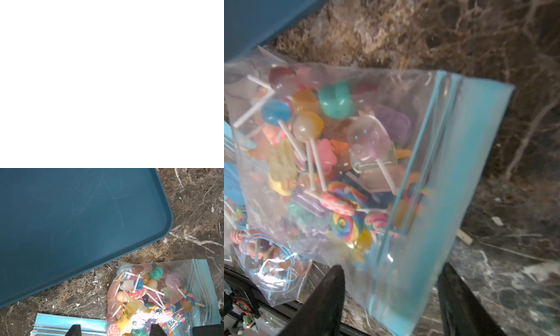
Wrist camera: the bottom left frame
- direct distance the candies seen at (144, 297)–the spot at (96, 255): 0.088 m.
- measured depth of the candies seen at (144, 297): 0.194 m.
- Distance (the spot at (67, 284), the spot at (57, 223)): 0.084 m.
